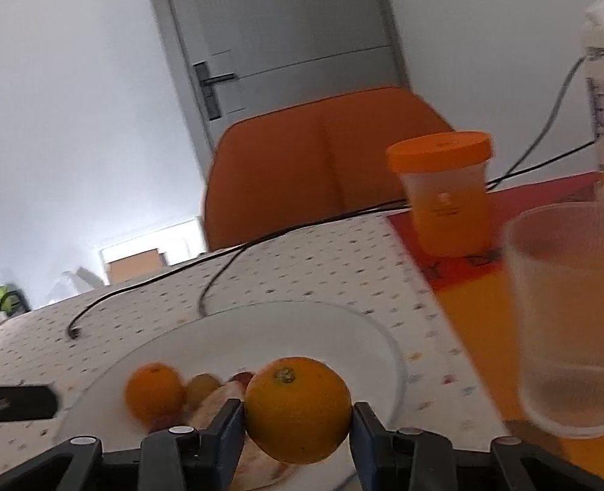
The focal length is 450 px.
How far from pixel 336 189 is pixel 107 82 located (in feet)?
4.187

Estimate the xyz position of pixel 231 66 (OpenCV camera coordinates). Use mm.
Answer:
(-266, -689, 1640)

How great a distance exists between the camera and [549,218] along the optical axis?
0.706ft

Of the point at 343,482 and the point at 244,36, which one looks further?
the point at 244,36

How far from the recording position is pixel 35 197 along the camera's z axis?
67.41 inches

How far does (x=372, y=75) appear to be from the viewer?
1.695 m

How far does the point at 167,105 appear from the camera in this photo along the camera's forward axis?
166.9 centimetres

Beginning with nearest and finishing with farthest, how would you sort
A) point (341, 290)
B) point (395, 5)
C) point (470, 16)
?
point (341, 290)
point (470, 16)
point (395, 5)

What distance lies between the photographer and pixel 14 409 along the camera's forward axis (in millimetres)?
164

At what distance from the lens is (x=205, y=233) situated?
0.750m

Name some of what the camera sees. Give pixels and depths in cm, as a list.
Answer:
- plate (348, 343): 26.8 cm
- frosted cup (585, 319): 15.6 cm

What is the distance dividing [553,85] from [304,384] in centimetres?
95.5

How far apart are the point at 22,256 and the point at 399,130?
69.24 inches

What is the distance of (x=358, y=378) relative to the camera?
0.241 m

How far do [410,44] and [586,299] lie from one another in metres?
1.637

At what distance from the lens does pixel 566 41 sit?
2.341ft

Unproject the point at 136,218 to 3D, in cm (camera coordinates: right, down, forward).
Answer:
(-67.6, -12.2, 178.9)

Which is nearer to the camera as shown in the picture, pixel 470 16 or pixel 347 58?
pixel 470 16
